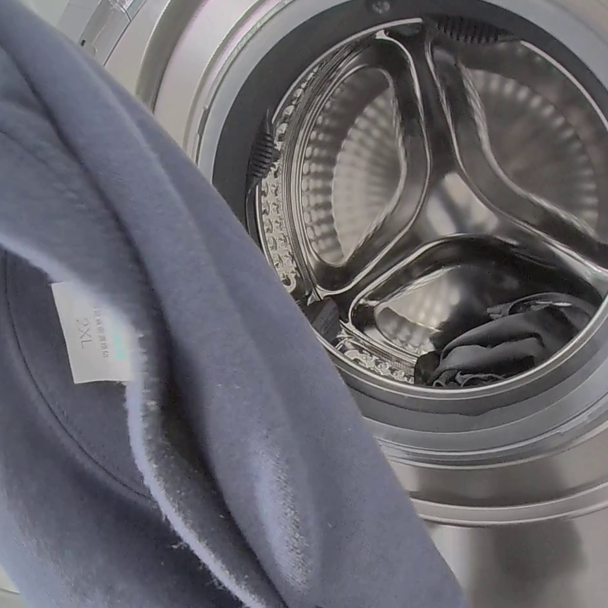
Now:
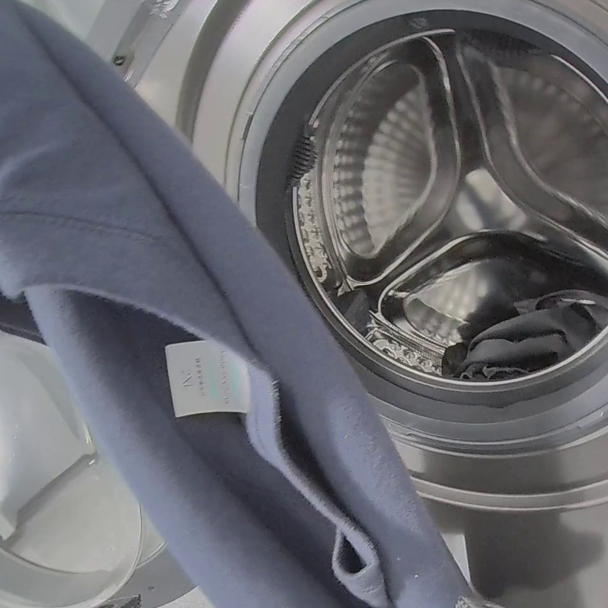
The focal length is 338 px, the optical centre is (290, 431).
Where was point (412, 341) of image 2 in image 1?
[384, 351]
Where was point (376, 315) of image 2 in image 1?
[346, 325]
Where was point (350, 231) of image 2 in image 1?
[319, 240]
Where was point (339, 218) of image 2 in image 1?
[308, 227]
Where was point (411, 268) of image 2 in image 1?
[382, 275]
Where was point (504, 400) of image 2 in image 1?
[480, 408]
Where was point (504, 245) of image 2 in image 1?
[476, 250]
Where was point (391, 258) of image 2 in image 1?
[361, 266]
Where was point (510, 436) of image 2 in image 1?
[487, 444]
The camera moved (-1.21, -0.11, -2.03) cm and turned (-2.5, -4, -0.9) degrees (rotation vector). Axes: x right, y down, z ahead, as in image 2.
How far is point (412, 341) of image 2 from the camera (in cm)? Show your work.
Match in image 1: (384, 351)
Lens distortion: too large to triangulate
Estimated depth ≈ 55.2 cm
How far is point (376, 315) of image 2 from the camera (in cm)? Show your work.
Match in image 1: (346, 325)
Lens distortion: small
With the camera's turn undone = (346, 325) rotated by (2.5, 4, 0.9) degrees = (373, 308)
Parallax in y = 308 − 315 = -7 px, too small to triangulate
Estimated depth ≈ 56.5 cm
